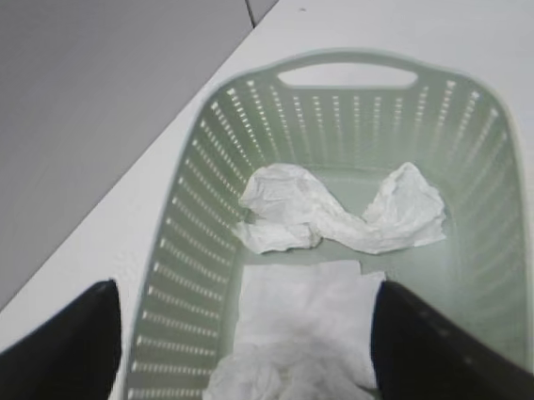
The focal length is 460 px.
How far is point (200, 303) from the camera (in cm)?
26.4
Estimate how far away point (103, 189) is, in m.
0.364
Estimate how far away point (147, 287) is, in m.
0.226
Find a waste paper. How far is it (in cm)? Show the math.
Pixel: (328, 216)
Opposite edges: (249, 209), (444, 208)
Apparent size = √((444 − 249)² + (209 − 208)²) = 195 px
True size ≈ 11.7 cm
Distance from the camera = focal length × true size / apparent size = 460 × 11.7 / 195 = 27.6 cm
